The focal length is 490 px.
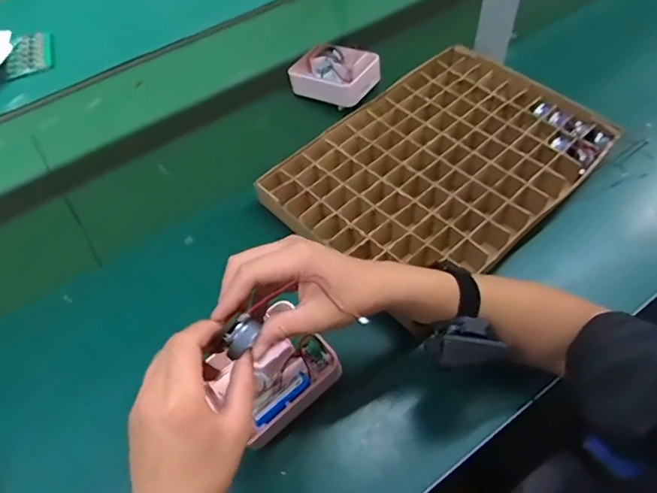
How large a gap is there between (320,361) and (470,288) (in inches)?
6.85

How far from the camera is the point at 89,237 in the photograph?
26.03 inches

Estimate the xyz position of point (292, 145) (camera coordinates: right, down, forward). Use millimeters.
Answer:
(-59, -163, 788)

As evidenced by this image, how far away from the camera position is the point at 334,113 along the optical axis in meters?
0.79

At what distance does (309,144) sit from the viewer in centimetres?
68.5

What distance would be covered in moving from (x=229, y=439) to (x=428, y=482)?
0.27m

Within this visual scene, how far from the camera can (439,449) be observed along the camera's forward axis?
1.694 ft

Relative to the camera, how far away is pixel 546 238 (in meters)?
0.64

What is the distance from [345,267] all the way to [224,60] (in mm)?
933

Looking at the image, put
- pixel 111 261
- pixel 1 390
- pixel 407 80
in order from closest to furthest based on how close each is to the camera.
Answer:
1. pixel 1 390
2. pixel 111 261
3. pixel 407 80

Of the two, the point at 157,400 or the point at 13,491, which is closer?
the point at 157,400

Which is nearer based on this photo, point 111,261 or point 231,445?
point 231,445

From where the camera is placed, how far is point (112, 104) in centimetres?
79.5

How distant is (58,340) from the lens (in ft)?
1.88

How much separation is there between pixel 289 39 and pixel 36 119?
0.61 m

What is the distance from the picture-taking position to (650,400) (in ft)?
1.13

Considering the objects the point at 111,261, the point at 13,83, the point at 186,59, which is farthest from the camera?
the point at 186,59

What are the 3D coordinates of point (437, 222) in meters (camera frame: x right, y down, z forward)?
(0.132, -0.029, 0.592)

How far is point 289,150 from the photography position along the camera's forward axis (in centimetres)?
78.2

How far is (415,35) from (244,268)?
1.03m

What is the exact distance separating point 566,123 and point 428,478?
1.651 ft

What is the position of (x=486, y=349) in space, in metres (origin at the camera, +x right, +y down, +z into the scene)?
(0.136, 0.089, 0.420)

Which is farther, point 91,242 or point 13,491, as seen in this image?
point 91,242
